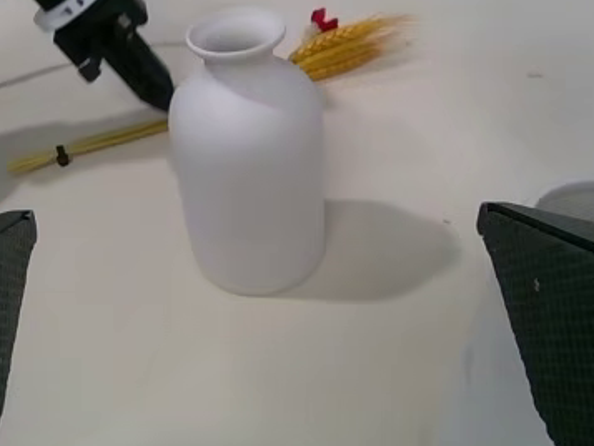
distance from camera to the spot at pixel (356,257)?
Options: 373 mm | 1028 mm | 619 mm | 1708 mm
373 mm
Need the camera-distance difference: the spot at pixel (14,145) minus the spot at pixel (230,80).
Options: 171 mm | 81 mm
171 mm
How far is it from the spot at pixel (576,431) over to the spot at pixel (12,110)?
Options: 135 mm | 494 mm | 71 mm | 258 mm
494 mm
